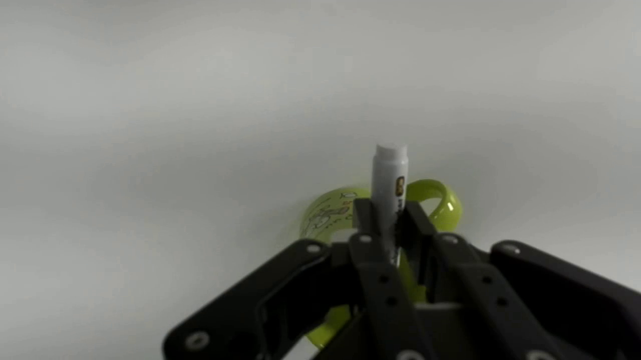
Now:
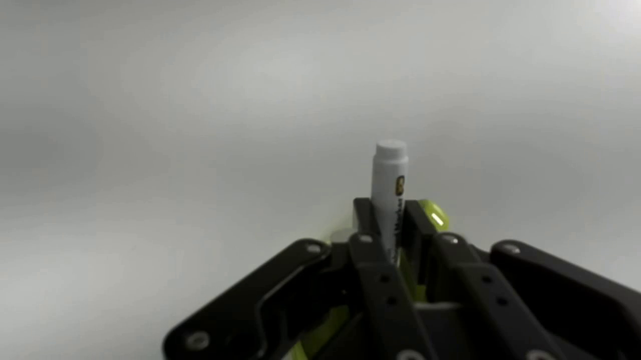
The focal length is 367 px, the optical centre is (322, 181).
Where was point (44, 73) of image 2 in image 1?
out of view
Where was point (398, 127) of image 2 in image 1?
[448, 89]
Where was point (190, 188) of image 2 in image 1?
[235, 105]
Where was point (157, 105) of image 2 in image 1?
[217, 15]
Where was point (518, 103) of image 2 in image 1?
[582, 91]
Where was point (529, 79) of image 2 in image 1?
[605, 68]
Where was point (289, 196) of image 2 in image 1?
[324, 134]
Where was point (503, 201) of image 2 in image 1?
[527, 184]
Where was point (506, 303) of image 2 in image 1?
on the gripper
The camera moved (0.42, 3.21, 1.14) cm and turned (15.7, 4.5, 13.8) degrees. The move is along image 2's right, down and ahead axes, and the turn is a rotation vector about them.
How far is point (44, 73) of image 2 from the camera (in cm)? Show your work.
In image 1: out of view, so can't triangulate
Depth by eye ≈ 24.4 cm
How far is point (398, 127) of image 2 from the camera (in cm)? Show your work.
In image 1: (448, 89)
Lens distortion: small
With the camera's turn undone = (448, 89) rotated by (-15.7, -4.5, -13.8) degrees = (400, 169)
Parallax in y = 169 - 127 = 42 px
Pixels from centre = 169 - 181 = -12 px
Depth = (focal length × move down - pixels from centre × move ahead) / parallax = (367 × 3.21 - (-12) × 1.14) / 42 = (1178.07 - (-13.68)) / 42 = 1191.75 / 42 = 28.4 cm
